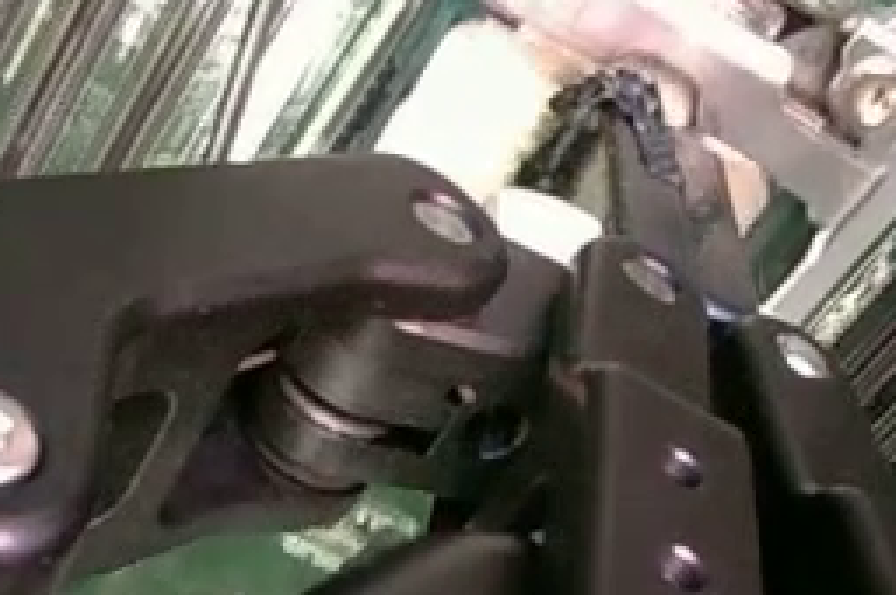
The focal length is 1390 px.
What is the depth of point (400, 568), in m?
0.085
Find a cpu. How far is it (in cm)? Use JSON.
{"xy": [470, 99], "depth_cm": 15.7}
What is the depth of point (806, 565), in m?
0.104
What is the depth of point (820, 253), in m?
0.174
